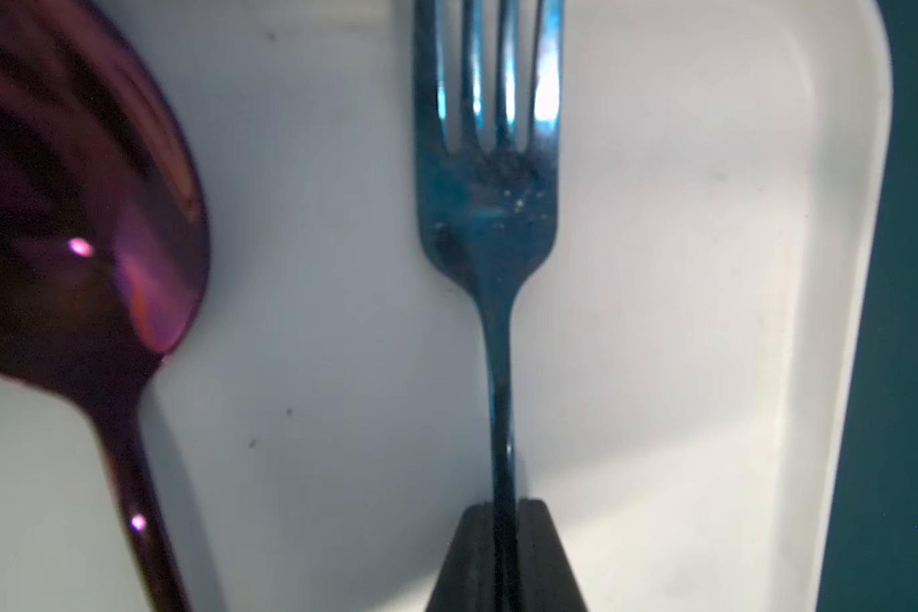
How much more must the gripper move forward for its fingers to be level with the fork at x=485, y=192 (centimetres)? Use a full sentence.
Counting only the direction the gripper points, the fork at x=485, y=192 is ahead of the jaw tips by 0.8 cm.
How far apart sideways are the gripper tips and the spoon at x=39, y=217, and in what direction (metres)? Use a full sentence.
Lining my fingers up with the spoon at x=39, y=217 takes a sideways move of 0.059 m left.
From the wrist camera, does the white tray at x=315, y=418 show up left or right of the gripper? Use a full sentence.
The side of the gripper that the white tray at x=315, y=418 is on is the left.
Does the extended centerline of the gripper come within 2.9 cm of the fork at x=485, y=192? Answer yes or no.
no
